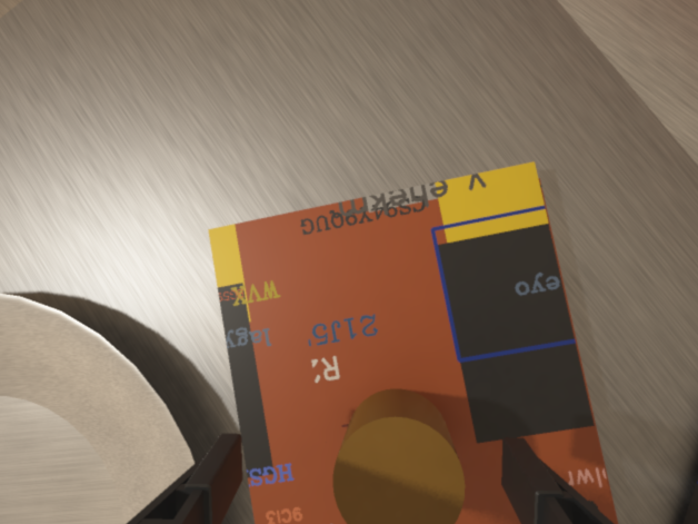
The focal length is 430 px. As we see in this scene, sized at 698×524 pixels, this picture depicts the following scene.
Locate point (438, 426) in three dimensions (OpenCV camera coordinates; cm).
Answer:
(3.1, 5.7, 15.1)

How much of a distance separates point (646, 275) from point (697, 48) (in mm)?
106

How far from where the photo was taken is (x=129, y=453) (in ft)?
0.662

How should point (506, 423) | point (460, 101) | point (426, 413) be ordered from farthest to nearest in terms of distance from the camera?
1. point (460, 101)
2. point (506, 423)
3. point (426, 413)

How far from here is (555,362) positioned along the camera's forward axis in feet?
0.585

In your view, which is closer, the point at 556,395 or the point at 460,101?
the point at 556,395

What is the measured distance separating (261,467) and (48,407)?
0.374 feet

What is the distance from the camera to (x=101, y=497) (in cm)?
20.8

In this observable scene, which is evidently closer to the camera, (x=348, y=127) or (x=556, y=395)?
(x=556, y=395)

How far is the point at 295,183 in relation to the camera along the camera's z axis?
0.693ft

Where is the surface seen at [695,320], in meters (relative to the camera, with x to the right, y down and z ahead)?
(0.150, 0.025, 0.188)

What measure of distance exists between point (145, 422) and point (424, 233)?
149 mm

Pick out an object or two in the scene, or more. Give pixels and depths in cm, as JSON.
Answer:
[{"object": "cylinder", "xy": [398, 465], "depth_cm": 14.3}, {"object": "book", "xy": [411, 323], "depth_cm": 18.5}]

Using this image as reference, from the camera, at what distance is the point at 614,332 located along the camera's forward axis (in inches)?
7.53

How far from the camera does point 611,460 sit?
0.188m

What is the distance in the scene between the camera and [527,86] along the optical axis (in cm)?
20.2

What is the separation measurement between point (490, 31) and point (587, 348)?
0.502ft

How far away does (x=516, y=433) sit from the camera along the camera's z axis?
17.8 cm
